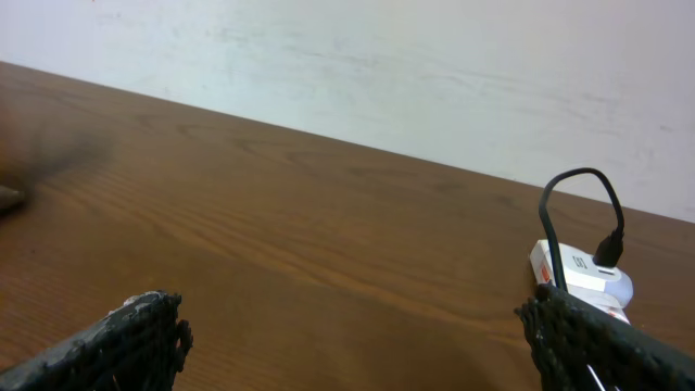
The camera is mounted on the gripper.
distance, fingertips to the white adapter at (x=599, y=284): 12.3 inches
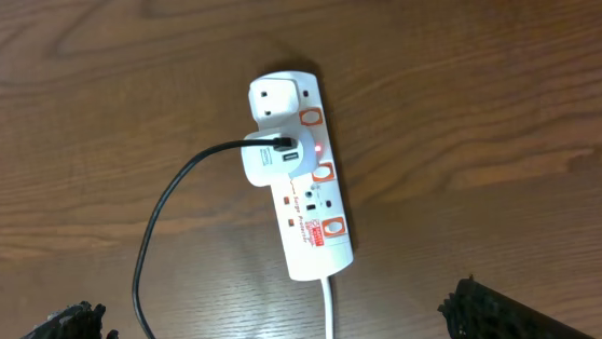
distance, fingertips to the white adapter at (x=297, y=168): 9.4 inches
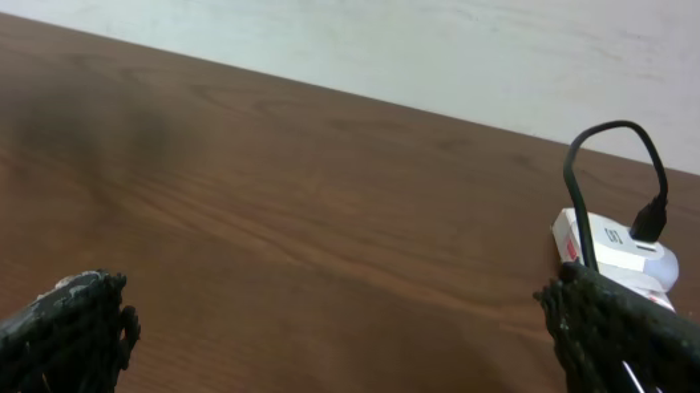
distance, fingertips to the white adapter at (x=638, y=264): 12.3 inches
